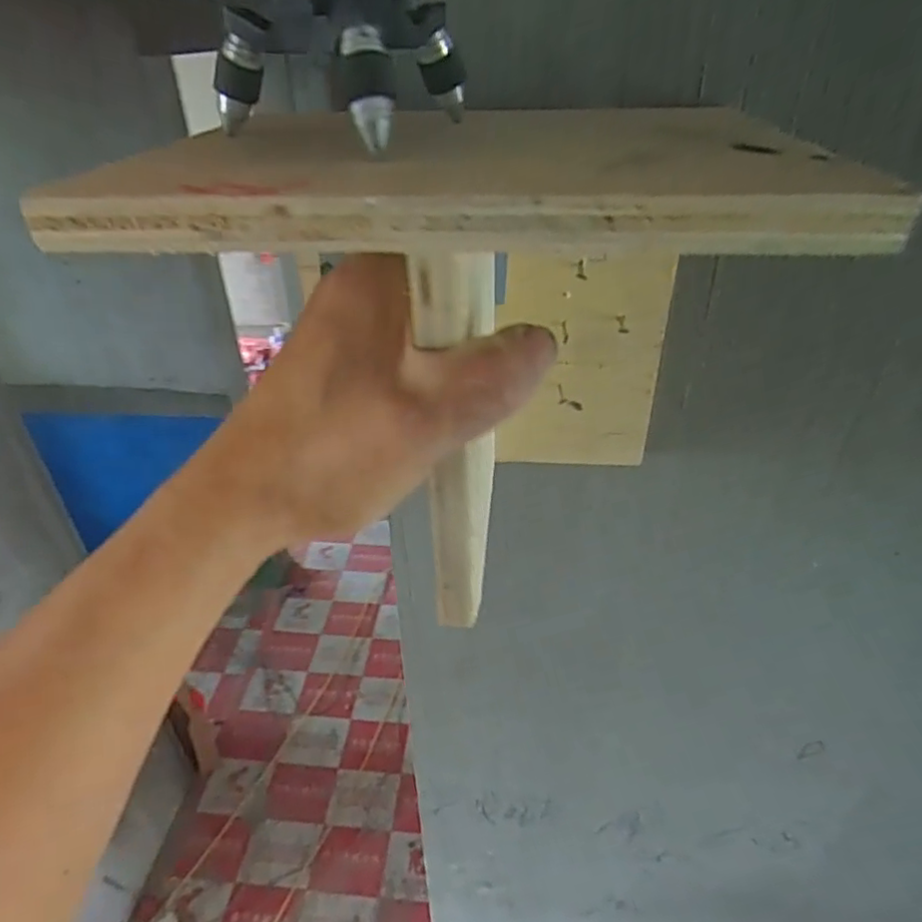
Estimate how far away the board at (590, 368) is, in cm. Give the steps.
Edges: (592, 258), (592, 465)
Physical size ≈ 11.8 cm
Size in pixels = 465 - 258 = 207 px
Focal length ≈ 620 px
Distance = focal length · physical size / size in pixels = 620 · 11.8 / 207 = 35.3 cm
